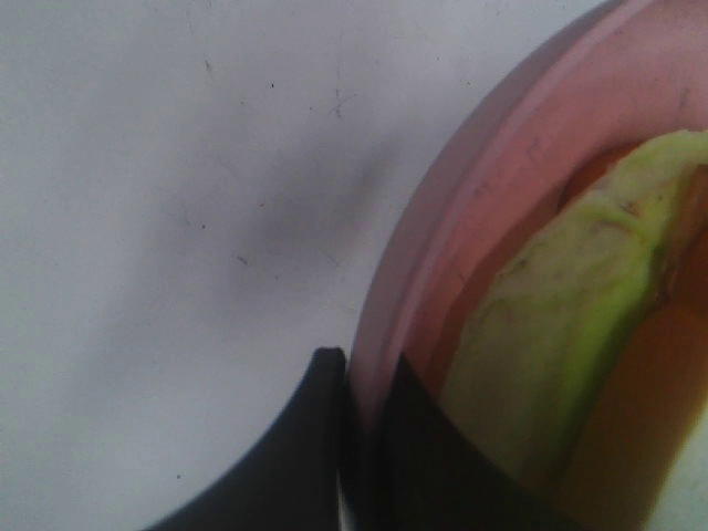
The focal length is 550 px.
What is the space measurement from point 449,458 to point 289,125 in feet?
0.64

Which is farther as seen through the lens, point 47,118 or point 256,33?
point 256,33

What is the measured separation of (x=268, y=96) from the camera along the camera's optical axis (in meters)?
0.24

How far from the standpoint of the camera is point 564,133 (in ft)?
0.39

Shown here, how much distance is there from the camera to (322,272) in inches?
10.29

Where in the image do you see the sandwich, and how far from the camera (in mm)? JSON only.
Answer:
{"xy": [564, 322], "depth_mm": 113}

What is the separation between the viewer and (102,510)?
230 mm

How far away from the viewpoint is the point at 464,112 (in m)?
0.29

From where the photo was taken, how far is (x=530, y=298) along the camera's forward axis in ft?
0.38

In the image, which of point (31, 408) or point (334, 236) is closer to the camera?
point (31, 408)

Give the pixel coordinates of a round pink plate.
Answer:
[475, 199]

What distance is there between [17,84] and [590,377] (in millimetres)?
210

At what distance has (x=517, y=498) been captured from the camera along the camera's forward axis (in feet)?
0.22

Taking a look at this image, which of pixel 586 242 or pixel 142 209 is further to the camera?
pixel 142 209

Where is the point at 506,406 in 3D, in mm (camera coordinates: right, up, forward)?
(31, -34, 115)

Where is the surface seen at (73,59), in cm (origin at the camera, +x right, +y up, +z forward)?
(-10.5, 6.9, 20.9)

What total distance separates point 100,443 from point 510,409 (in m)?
0.18

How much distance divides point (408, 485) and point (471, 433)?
5.1cm

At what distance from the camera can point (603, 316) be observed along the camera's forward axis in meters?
0.11
